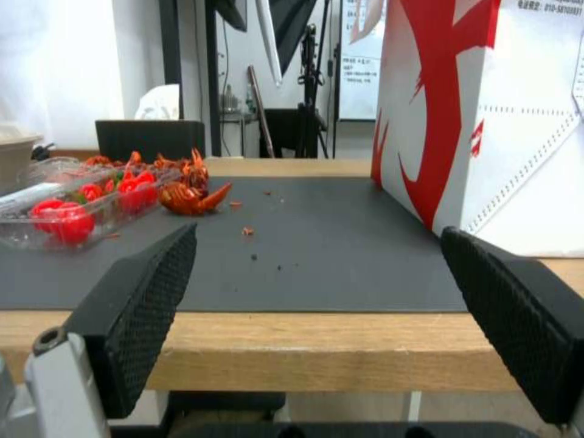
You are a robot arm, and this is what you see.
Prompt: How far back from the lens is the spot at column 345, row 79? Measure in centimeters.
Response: ~250.9 cm

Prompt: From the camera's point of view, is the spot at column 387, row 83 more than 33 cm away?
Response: yep

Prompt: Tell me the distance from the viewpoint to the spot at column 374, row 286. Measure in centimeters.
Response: ~21.7 cm

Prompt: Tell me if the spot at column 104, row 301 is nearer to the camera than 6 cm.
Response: nope

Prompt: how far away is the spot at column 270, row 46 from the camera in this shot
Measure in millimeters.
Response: ~1231 mm

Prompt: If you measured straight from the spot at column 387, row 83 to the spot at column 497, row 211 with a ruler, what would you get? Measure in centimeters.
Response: ~21.8 cm

